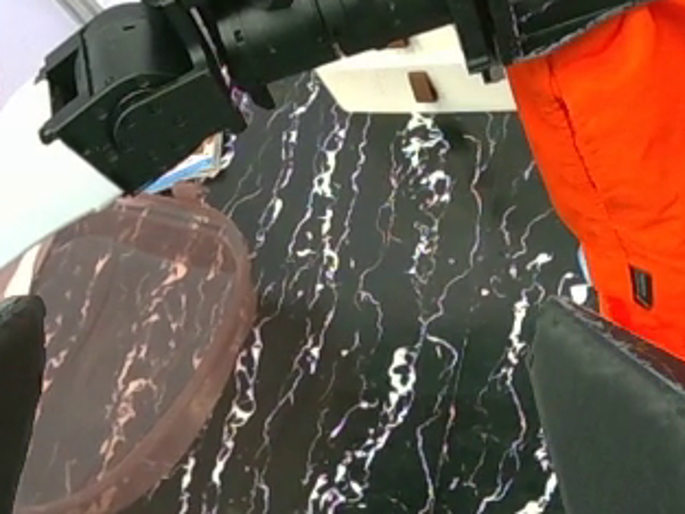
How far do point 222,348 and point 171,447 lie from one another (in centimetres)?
10.1

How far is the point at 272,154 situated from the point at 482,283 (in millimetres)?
330

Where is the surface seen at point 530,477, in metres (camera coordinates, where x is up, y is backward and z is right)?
(-0.160, -0.647, 0.137)

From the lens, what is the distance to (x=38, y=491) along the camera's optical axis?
33.75 inches

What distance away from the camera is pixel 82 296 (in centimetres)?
99.4

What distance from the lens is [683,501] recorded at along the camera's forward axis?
9.5 cm

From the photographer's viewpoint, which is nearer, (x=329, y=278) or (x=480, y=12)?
(x=480, y=12)

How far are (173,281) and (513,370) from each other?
0.403 meters

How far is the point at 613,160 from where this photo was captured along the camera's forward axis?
454 millimetres

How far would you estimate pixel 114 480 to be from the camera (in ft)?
2.637

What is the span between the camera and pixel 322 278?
842 millimetres

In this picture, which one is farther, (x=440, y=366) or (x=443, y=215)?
(x=443, y=215)

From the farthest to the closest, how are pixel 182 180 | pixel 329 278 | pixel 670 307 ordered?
pixel 182 180 → pixel 329 278 → pixel 670 307

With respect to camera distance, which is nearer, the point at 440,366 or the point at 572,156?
the point at 572,156

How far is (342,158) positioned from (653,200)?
18.91 inches

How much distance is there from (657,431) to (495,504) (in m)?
0.576

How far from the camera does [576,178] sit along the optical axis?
1.594ft

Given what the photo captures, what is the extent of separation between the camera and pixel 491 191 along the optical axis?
0.804 metres

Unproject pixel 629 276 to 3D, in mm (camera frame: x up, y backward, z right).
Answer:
(-12, -567, 184)

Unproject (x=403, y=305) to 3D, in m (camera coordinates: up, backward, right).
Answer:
(-0.042, -0.781, 0.054)

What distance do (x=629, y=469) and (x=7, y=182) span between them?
356 mm

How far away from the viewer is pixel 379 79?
0.877 m

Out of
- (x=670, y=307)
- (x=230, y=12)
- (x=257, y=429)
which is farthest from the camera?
(x=257, y=429)
